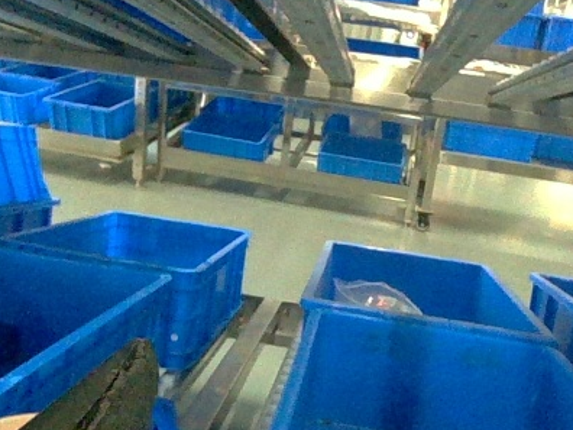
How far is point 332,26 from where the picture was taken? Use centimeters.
59.6 cm

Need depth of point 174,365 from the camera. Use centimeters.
90.6 cm

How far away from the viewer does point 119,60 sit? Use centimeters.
117.9 cm

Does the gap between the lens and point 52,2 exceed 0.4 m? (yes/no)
Yes

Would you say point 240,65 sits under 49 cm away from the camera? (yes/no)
No

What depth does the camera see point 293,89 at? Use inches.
45.1 in

